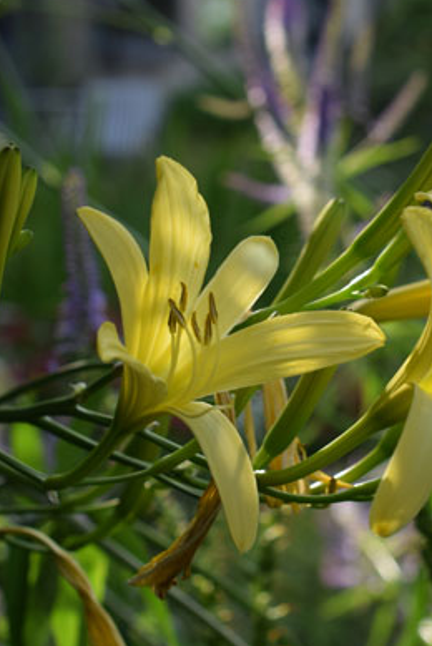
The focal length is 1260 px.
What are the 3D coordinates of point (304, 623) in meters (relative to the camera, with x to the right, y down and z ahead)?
(0.11, 0.38, 1.58)

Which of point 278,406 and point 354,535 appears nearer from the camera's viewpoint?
point 278,406

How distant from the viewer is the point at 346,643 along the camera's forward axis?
67.0 inches

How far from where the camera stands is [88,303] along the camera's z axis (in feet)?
1.56

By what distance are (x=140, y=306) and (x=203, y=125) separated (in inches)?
268

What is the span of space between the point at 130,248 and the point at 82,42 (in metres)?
8.81

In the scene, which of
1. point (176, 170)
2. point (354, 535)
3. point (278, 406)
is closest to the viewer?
point (176, 170)

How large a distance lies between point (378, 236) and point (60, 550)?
102 millimetres

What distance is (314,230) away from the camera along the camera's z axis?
30cm

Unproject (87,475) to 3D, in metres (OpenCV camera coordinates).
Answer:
(-0.03, 0.03, 0.27)

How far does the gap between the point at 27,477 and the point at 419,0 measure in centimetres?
735

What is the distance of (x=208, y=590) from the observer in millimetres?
493

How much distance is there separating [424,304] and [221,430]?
0.08 metres

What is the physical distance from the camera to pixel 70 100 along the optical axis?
7.92 meters

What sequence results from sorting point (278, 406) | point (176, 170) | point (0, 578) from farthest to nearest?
point (0, 578), point (278, 406), point (176, 170)

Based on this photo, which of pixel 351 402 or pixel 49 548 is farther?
pixel 351 402

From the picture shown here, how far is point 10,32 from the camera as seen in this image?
860 centimetres

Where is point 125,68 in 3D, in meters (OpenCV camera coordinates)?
(-0.64, -1.79, 8.91)

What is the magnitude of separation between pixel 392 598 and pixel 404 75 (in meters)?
5.35

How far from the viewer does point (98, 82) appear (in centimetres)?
874

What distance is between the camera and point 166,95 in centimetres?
818

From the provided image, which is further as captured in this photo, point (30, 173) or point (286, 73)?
point (286, 73)

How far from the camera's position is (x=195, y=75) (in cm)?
881
